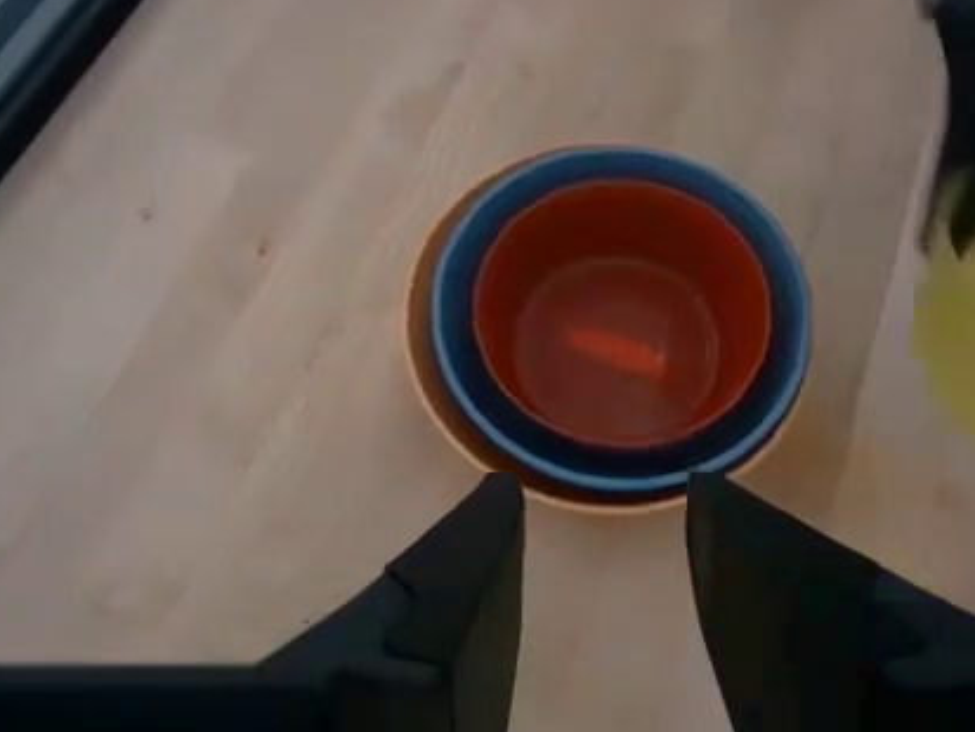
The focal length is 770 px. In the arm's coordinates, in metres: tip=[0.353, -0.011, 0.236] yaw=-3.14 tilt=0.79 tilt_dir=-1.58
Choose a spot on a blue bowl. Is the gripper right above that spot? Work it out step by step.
Blue bowl: pixel (784, 331)
Spot straight below the gripper: (564, 662)
Gap right in the picture ≈ 0.087 m
Gap up in the picture ≈ 0.118 m
Picture right, in the arm's axes = (cos(yaw), sin(yaw)) = (cos(-3.14), sin(-3.14)) = (-1.000, -0.002)
Picture up, in the arm's axes = (-sin(yaw), cos(yaw)) = (0.002, -1.000)
Move = gap right * picture right + gap up * picture up = 0.087 * (-1.000, -0.002) + 0.118 * (0.002, -1.000) = (-0.087, -0.118) m
New position = tip + move = (0.353, -0.011) + (-0.087, -0.118) = (0.266, -0.129) m
Distance to move = sqrt((-0.087)^2 + (-0.118)^2) = 0.147 m
Lined up (within 0.02 m)? 0.147 >= 0.02, so no
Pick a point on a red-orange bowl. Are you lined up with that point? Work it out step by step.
Red-orange bowl: pixel (622, 319)
Spot straight below the gripper: (564, 662)
Gap right in the picture ≈ 0.028 m
Gap up in the picture ≈ 0.154 m
Picture right, in the arm's axes = (cos(yaw), sin(yaw)) = (cos(-3.14), sin(-3.14)) = (-1.000, -0.002)
Picture up, in the arm's axes = (-sin(yaw), cos(yaw)) = (0.002, -1.000)
Move = gap right * picture right + gap up * picture up = 0.028 * (-1.000, -0.002) + 0.154 * (0.002, -1.000) = (-0.028, -0.154) m
New position = tip + move = (0.353, -0.011) + (-0.028, -0.154) = (0.325, -0.165) m
Distance to move = sqrt((-0.028)^2 + (-0.154)^2) = 0.157 m
Lined up (within 0.02 m)? 0.157 >= 0.02, so no
